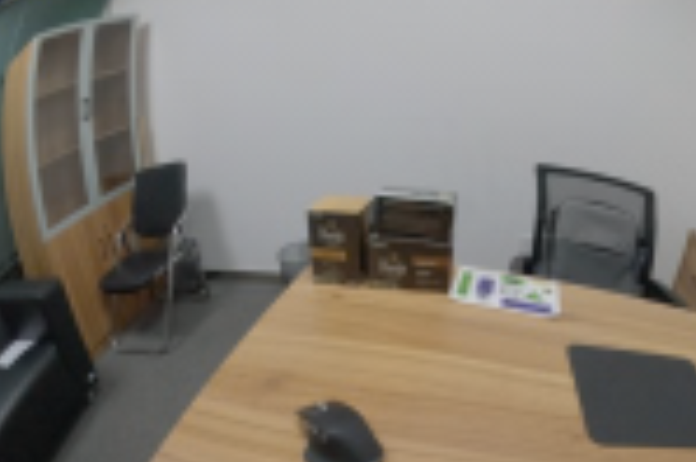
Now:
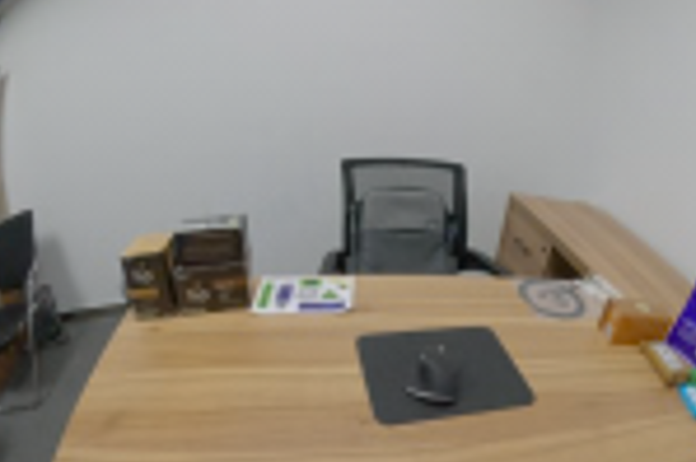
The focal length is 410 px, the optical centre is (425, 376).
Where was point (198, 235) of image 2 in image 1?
[403, 204]
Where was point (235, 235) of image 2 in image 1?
[447, 212]
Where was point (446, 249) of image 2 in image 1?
[633, 274]
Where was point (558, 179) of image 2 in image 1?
out of view
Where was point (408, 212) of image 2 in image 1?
[601, 229]
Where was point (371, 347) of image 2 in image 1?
[582, 359]
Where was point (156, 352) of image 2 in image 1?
[337, 319]
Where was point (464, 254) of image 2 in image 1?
[649, 283]
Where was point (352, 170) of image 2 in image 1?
[546, 176]
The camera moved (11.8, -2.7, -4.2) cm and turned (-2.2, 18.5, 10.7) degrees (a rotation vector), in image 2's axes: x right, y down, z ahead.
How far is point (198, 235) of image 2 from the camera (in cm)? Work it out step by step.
In image 1: (403, 204)
Lens distortion: too large to triangulate
Estimated depth ≈ 61.4 cm
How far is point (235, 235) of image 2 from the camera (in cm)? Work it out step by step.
In image 1: (447, 212)
Lens distortion: too large to triangulate
Estimated depth ≈ 63.5 cm
